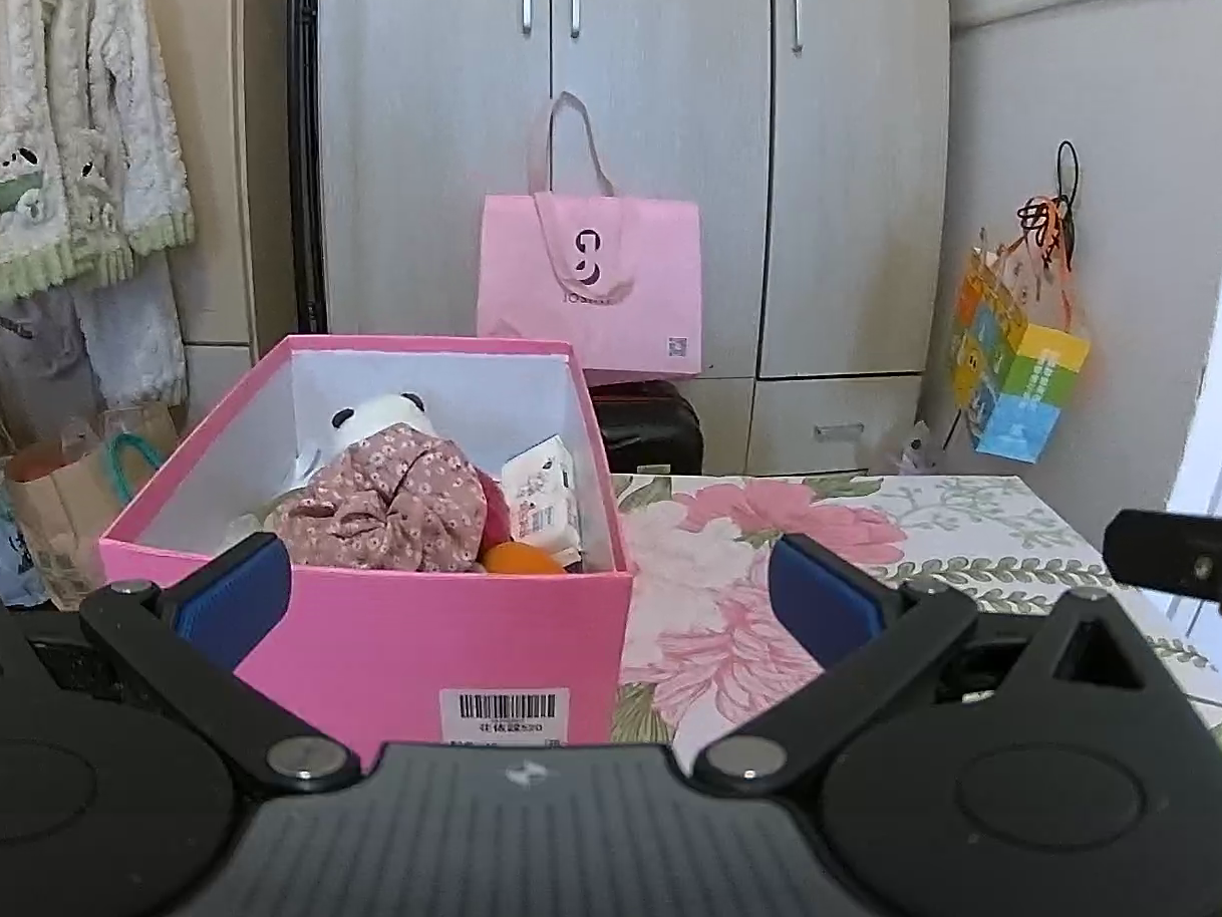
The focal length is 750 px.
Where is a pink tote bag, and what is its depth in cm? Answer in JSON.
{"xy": [604, 273], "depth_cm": 104.5}
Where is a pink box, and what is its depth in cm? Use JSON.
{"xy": [370, 654], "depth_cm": 26.0}
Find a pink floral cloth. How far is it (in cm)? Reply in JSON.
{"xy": [398, 500], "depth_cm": 36.0}
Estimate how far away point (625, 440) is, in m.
0.999
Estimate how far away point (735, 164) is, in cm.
111.4
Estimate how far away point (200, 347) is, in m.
1.284
